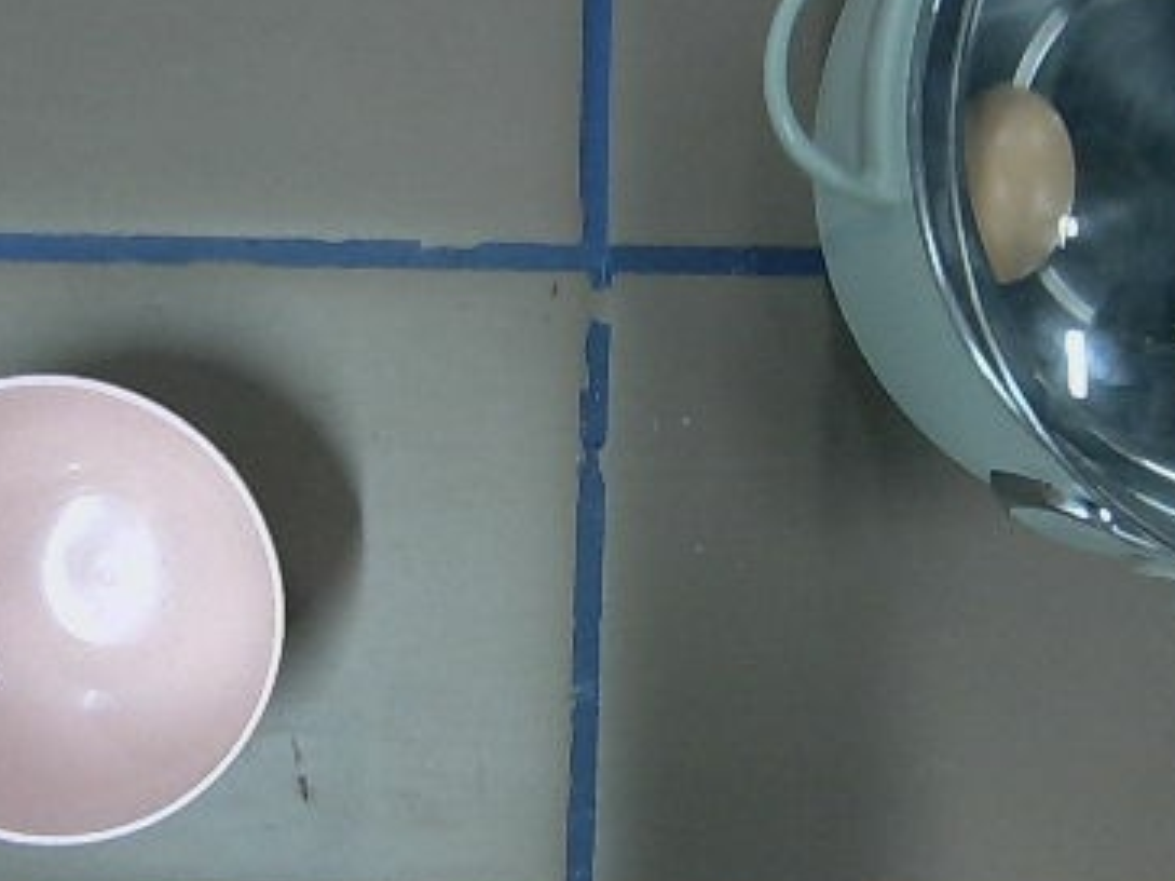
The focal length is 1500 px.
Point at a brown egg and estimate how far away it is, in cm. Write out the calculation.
Pixel: (1021, 150)
Edges: (1019, 89), (1019, 280)
Size in the image = 280 - 89 = 191 px
Physical size ≈ 5.8 cm
Depth = focal length * physical size / size in the image = 1500 * 5.8 / 191 = 45.5 cm
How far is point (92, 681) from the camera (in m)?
0.533
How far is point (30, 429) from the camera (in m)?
0.501
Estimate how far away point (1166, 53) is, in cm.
48.6
